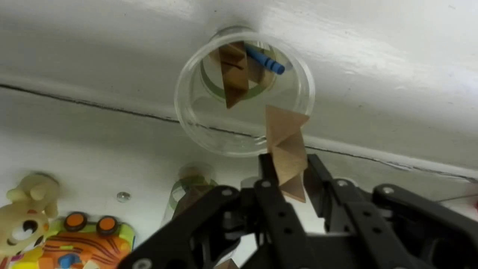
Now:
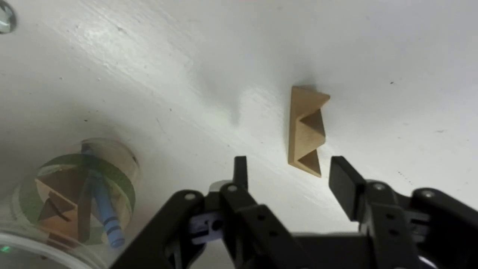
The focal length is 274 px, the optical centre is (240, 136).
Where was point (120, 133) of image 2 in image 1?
[241, 13]
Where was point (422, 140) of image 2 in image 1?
out of view
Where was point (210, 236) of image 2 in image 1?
on the gripper
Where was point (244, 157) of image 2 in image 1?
moved
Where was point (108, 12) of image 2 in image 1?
out of view
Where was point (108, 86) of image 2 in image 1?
out of view
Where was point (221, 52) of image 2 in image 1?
out of view
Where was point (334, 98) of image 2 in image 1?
out of view
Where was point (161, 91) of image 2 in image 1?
out of view
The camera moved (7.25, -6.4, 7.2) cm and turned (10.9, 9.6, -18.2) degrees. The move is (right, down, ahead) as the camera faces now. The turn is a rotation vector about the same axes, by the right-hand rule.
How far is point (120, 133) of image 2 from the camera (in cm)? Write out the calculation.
In image 1: (241, 13)
Lens distortion: small
With the camera's turn undone = (241, 13) rotated by (-10.9, -9.6, 18.2) degrees = (225, 69)
Disparity in x = 225 - 120 = 105 px
Pixels from centre = 225 - 240 = -15 px
Depth = (focal length · move right - pixels from centre · move ahead) / disparity = (274 · 7.25 - (-15) · 7.2) / 105 = (1986.5 - (-108)) / 105 = 2094.5 / 105 = 19.9 cm
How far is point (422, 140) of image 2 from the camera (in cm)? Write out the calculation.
In image 1: out of view, so can't triangulate
Depth ≈ 21.3 cm
